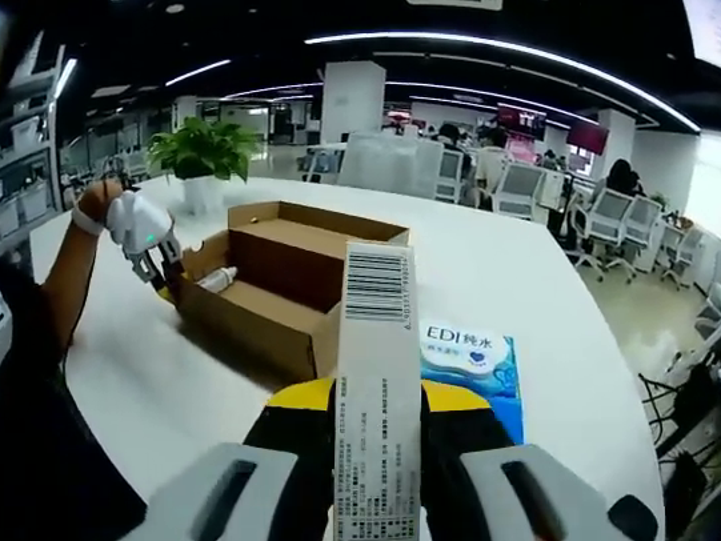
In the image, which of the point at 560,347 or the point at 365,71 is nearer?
the point at 560,347

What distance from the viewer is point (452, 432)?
71 millimetres

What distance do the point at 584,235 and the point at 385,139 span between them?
2350 mm

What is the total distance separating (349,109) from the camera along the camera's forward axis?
513.6cm

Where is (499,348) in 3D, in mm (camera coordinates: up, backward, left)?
(-89, -277, -153)

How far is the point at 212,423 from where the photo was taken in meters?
0.24

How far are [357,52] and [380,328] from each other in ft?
19.81

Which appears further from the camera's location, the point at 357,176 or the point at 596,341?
the point at 357,176

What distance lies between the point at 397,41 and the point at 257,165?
3.45m

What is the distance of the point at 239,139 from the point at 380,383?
0.92 metres

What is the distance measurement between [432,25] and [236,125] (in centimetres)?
382.9

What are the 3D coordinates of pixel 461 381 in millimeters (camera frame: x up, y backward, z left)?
(-111, -249, -99)

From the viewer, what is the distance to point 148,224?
0.26 m

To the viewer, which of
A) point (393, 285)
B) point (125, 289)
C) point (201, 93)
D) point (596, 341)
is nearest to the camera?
point (393, 285)

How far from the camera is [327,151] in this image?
12.630ft

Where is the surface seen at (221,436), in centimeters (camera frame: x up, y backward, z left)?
(-17.5, -23.0, 14.5)

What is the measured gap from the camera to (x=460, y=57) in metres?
3.90

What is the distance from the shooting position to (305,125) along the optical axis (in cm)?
535.9

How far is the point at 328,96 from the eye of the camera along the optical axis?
499.6 centimetres

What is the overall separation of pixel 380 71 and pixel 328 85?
1.14 m

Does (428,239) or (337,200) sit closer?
(428,239)

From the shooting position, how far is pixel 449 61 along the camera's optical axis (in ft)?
14.33

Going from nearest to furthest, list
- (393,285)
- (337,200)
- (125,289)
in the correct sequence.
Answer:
(393,285), (125,289), (337,200)
